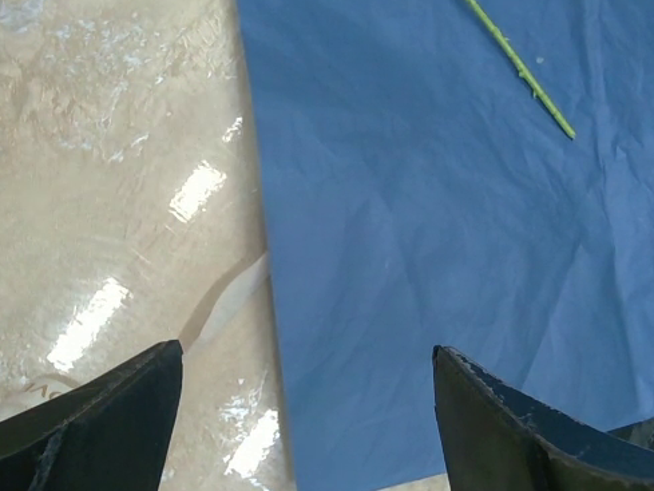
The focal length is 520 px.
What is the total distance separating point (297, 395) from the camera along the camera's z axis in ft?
1.021

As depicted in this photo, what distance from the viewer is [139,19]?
323 mm

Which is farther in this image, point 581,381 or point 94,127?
point 581,381

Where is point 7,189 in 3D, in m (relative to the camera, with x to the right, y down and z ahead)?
(-0.183, -0.032, 0.300)

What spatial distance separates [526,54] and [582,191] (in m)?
0.111

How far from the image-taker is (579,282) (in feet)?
1.259

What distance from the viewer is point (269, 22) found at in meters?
0.330

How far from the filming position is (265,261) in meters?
0.319

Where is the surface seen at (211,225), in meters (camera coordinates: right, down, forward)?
(-0.071, -0.012, 0.326)

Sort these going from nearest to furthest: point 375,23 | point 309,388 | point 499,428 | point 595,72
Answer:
point 499,428 < point 309,388 < point 375,23 < point 595,72

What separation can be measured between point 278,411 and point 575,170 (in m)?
0.279

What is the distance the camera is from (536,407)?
3.78 inches

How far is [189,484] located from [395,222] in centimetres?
20.9

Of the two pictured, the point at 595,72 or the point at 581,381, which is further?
the point at 595,72

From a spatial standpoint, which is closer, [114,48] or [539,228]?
[114,48]

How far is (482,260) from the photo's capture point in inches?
14.19

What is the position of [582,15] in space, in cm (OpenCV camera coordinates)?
(19.5, -17.6, 40.1)

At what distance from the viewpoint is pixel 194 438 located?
31.6 cm

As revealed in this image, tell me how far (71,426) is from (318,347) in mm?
236

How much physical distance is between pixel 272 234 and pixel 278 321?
0.052 m

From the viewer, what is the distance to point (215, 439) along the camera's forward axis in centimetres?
31.9

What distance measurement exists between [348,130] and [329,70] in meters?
0.041

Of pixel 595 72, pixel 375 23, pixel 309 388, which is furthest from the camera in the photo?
pixel 595 72
